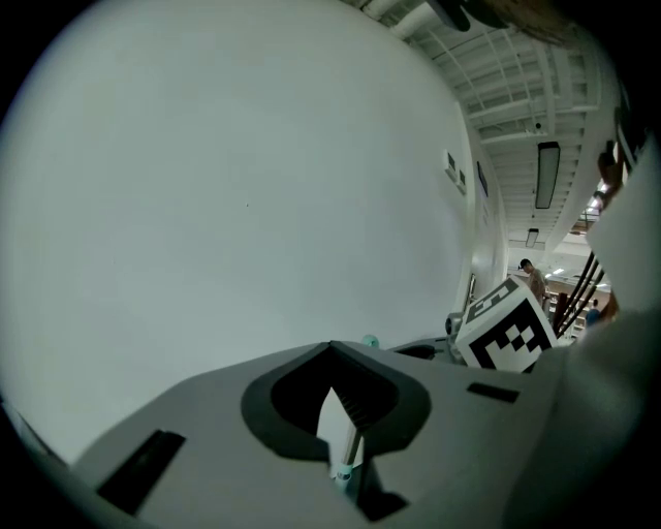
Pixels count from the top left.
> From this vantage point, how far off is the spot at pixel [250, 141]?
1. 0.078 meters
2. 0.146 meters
2.
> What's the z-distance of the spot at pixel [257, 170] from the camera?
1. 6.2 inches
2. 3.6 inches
1.
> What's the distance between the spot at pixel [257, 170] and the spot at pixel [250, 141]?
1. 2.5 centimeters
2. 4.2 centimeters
2.
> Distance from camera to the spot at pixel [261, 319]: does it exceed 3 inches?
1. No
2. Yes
2.
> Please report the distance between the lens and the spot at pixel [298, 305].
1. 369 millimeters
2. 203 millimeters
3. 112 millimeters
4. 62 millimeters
2.
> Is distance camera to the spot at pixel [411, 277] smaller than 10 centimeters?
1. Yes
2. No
2.
